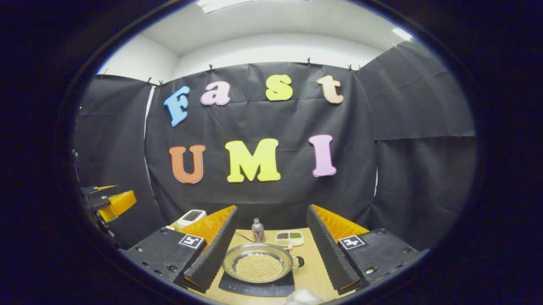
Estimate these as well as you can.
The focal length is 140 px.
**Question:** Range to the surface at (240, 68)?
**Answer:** 89.8 cm from the camera.

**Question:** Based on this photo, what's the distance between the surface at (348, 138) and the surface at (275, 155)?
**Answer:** Looks like 52.9 cm.

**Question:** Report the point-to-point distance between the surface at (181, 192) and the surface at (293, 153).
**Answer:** The distance is about 92.4 cm.

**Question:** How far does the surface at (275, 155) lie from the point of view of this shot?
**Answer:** Somewhere near 86.8 cm.

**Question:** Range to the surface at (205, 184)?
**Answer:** It's about 87.3 cm away.

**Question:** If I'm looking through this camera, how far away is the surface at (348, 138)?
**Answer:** 83.3 cm.

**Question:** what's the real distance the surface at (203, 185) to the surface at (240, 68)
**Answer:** Around 108.9 cm, point to point.

